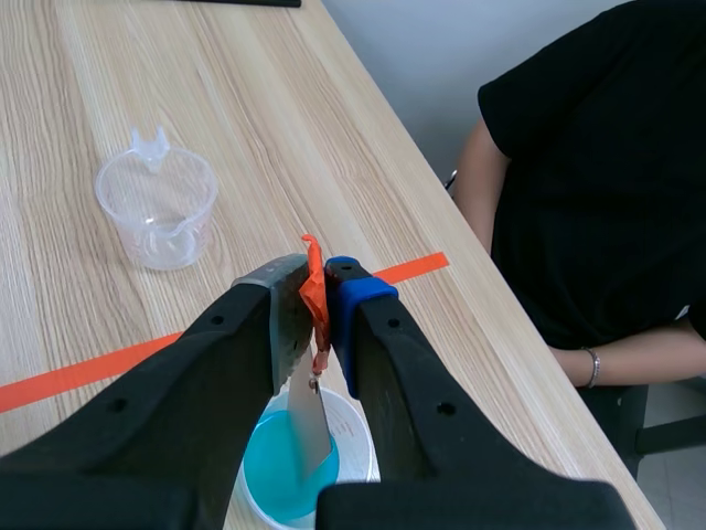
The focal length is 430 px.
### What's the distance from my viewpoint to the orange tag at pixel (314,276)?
About 11.7 cm.

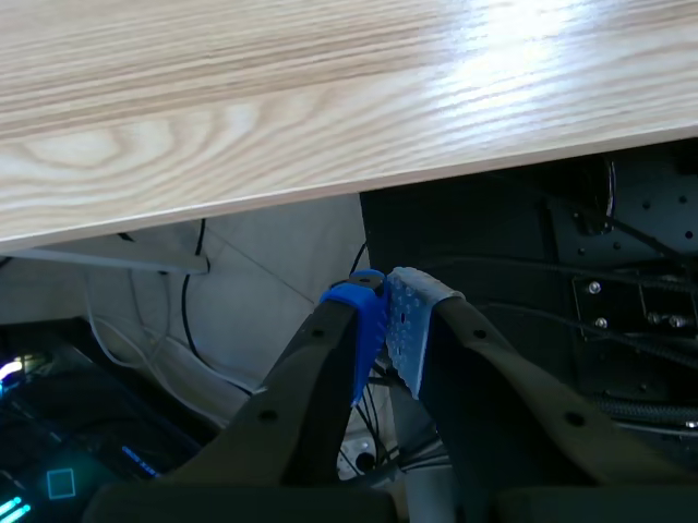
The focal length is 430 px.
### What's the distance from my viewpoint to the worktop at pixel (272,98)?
About 15.0 cm.

